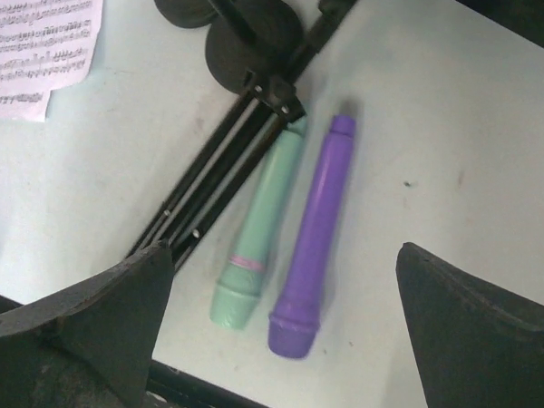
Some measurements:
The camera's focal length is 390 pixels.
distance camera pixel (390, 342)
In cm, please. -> 36.3 cm
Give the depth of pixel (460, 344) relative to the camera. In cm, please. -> 9.4 cm
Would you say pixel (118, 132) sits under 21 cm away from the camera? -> No
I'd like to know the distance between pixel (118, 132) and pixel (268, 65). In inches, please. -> 8.0 in
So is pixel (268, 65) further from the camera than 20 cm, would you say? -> Yes
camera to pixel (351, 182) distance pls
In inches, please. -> 15.3 in
